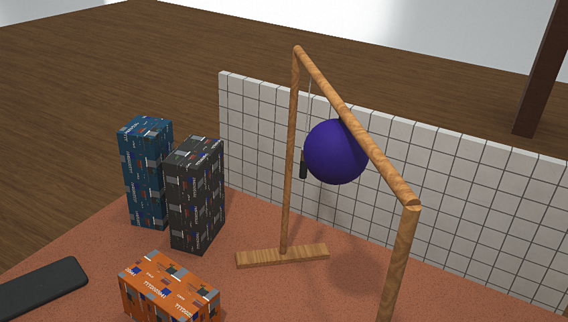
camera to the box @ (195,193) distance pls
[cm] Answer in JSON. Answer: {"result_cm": 68.0}
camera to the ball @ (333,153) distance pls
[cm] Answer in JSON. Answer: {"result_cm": 41.2}
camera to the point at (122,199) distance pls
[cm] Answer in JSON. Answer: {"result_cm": 86.9}
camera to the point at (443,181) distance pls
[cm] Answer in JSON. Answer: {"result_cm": 90.2}
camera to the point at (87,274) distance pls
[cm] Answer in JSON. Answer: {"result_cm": 70.2}
